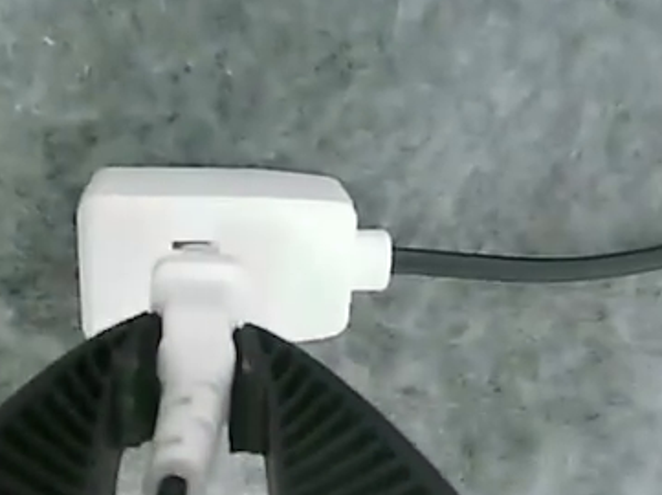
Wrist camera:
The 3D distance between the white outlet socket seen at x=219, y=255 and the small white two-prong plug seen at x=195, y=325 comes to 1.5 cm.
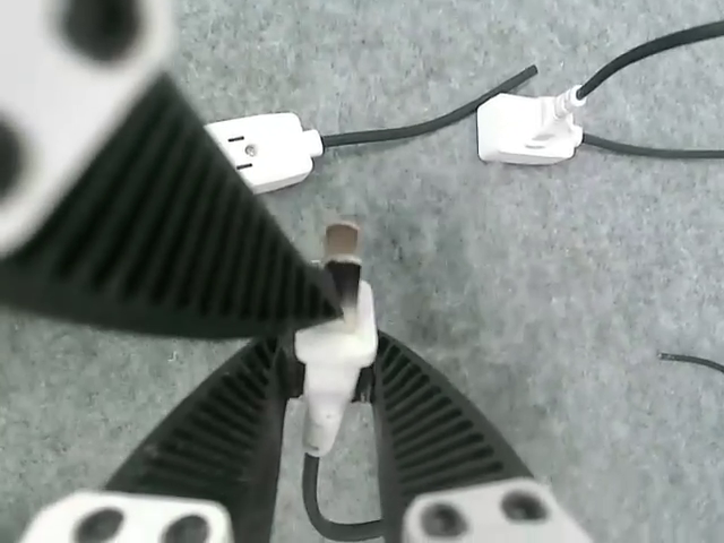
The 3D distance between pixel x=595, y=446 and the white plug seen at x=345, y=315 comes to 22.4 cm.
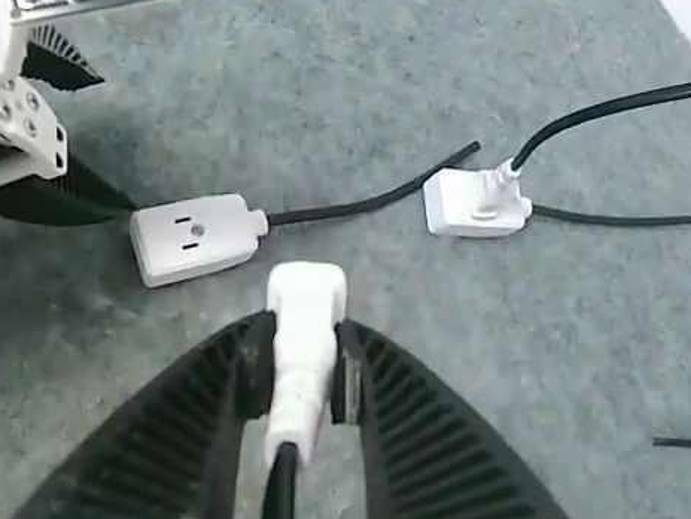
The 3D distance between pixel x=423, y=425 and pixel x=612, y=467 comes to 26.9 cm.
